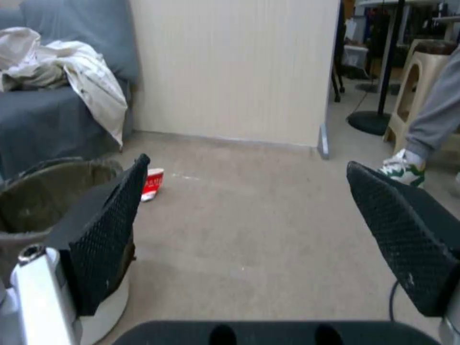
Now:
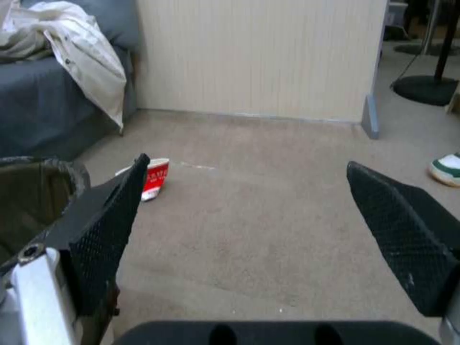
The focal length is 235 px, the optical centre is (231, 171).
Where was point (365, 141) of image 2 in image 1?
[319, 161]
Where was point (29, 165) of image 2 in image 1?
[82, 162]
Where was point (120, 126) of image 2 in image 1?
[120, 144]
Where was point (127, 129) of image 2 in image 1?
[125, 147]
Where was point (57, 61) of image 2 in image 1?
[73, 89]
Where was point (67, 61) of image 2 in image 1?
[82, 90]
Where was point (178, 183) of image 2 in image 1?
[170, 189]
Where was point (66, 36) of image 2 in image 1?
[81, 70]
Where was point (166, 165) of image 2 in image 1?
[162, 174]
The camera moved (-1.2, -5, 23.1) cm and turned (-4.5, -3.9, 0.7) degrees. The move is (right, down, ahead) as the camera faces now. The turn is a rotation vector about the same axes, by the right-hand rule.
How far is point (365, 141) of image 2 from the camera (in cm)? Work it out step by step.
Match in image 1: (319, 161)
Lens distortion: small, but non-square pixels can throw off triangulation
Depth by eye: about 97.9 cm
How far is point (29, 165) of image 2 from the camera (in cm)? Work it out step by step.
Match in image 1: (82, 162)
Lens distortion: small
Without the rotation = (82, 162) rotated by (4.5, 3.9, -0.7) degrees = (103, 146)
Disparity in x = 103 - 29 = 74 px
Pixels from centre = 103 - 231 = -128 px
Depth = (focal length * move right - pixels from centre * move ahead) / disparity = (235 * (-1.2) - (-128) * 23.1) / 74 = (-282 - (-2956.8)) / 74 = 2674.8 / 74 = 36.1 cm
